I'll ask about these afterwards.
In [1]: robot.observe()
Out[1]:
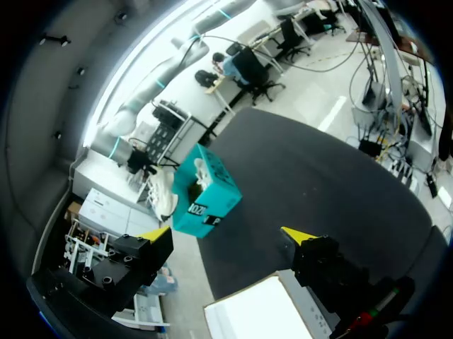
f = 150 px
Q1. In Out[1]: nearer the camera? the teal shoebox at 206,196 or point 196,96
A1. teal shoebox at 206,196

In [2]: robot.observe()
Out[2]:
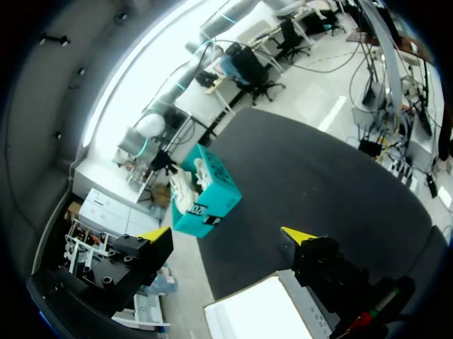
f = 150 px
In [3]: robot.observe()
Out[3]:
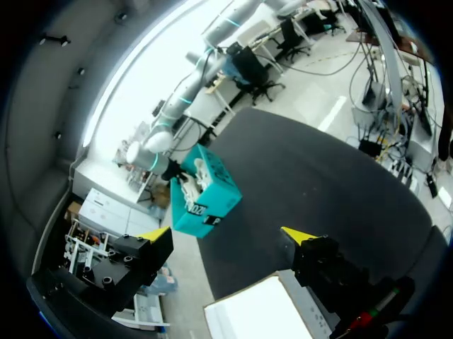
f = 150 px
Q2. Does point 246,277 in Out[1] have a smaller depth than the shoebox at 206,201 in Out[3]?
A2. yes

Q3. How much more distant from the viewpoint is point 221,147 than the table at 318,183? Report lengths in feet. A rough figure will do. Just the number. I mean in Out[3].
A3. 2

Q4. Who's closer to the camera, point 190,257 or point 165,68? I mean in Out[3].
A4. point 190,257

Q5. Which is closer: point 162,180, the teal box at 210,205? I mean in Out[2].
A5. teal box at 210,205

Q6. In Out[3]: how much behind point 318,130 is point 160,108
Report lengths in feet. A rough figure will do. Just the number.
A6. 6

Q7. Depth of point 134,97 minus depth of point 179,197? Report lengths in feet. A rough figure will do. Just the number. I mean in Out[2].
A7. 6

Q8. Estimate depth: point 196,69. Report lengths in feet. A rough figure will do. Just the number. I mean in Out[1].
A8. 8

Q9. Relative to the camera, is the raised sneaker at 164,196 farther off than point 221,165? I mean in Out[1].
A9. no

